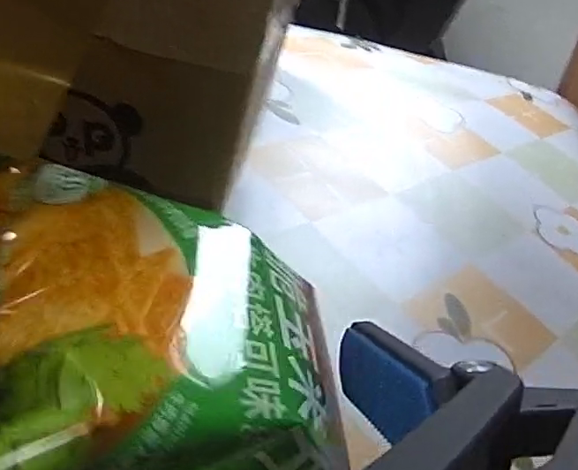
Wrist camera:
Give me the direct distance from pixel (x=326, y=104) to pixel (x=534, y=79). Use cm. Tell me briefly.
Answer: The 3D distance between pixel (x=326, y=104) and pixel (x=534, y=79) comes to 86.7cm.
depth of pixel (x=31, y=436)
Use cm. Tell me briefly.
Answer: Pixel (x=31, y=436) lies at roughly 9.5cm from the camera.
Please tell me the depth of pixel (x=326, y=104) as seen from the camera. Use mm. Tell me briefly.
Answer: From the viewpoint of this photo, pixel (x=326, y=104) is 385mm away.
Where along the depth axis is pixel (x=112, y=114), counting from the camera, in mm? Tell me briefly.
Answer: Pixel (x=112, y=114) appears at a camera distance of 206mm.
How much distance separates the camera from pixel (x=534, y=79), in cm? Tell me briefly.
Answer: In this image, the depth of pixel (x=534, y=79) is roughly 111.5cm.
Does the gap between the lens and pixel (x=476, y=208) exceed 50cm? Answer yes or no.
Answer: no
